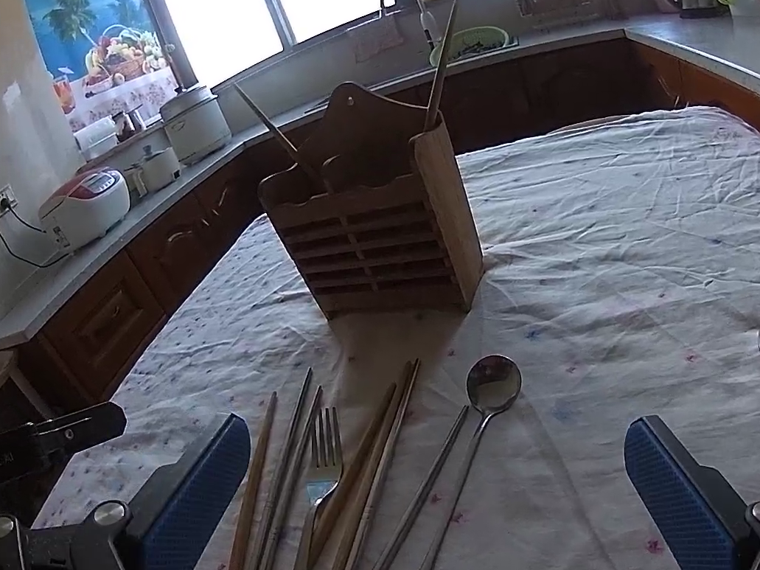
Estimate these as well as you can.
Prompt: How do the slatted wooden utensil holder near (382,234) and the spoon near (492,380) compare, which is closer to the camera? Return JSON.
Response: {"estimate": "spoon"}

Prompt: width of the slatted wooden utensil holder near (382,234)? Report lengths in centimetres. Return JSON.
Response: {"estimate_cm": 15.9}

